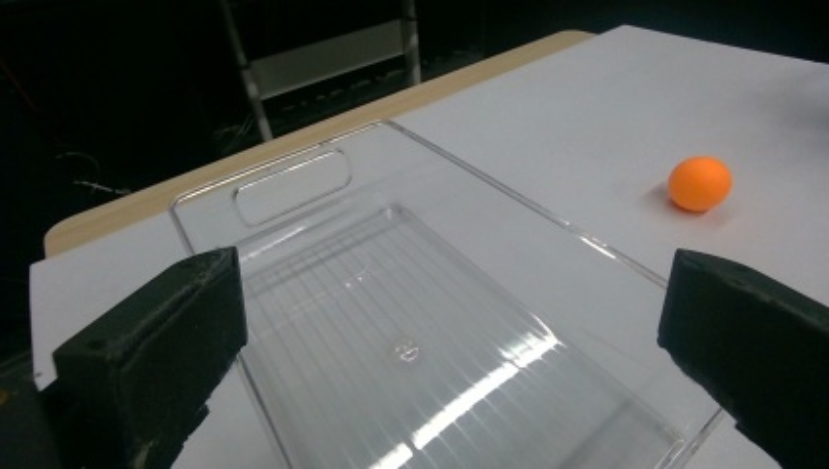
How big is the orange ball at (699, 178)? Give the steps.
Physical span: about 3.9 cm
Opposite edges: (699, 157), (699, 210)
Span in the image = 210 - 157 = 53 px
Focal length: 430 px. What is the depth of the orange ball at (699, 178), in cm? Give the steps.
Depth = focal length * physical span / span in the image = 430 * 3.9 / 53 = 31.6 cm
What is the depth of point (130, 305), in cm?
6.4
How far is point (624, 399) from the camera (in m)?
0.22
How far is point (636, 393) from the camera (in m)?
0.23
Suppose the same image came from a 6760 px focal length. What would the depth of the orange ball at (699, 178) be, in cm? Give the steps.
Depth = focal length * physical span / span in the image = 6760 * 3.9 / 53 = 497.4 cm
